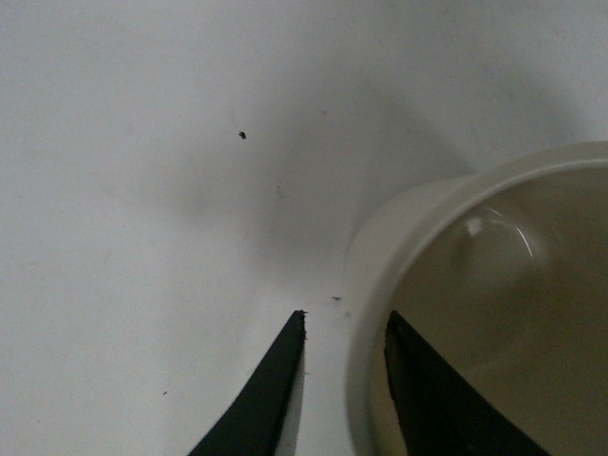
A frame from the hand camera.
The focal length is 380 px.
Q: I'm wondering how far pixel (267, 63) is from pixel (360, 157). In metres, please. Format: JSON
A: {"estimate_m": 0.050}
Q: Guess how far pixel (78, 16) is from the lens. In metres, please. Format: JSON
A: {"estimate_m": 0.141}
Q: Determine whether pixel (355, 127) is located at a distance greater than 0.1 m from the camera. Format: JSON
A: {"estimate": true}
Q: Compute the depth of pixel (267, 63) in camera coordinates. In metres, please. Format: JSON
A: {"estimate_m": 0.142}
